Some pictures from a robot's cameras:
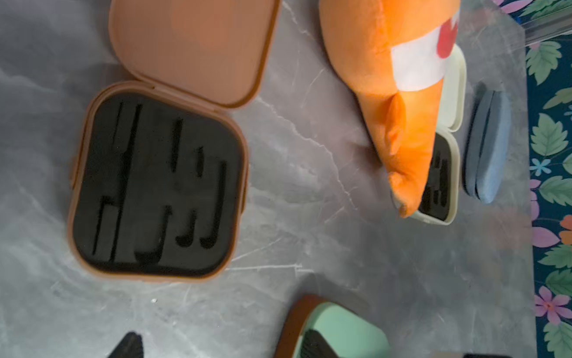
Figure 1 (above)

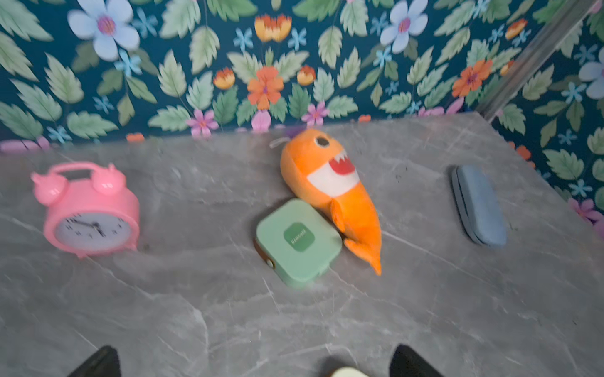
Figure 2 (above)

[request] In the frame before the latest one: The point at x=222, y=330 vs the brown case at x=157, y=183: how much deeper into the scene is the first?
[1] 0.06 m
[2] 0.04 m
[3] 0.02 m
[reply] 2
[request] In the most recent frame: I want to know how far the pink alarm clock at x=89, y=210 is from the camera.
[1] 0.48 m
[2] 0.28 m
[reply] 2
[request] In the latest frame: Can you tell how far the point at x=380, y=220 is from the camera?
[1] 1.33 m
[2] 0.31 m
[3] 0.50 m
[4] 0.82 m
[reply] 3
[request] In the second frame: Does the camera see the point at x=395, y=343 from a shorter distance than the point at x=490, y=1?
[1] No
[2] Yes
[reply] 2
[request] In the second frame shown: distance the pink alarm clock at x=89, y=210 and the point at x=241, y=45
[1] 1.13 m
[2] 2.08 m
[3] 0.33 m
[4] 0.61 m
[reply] 3
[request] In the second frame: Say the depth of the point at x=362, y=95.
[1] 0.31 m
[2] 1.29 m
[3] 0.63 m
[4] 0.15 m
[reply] 3
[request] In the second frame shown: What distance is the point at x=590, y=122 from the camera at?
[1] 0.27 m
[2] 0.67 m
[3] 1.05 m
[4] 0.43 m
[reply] 2
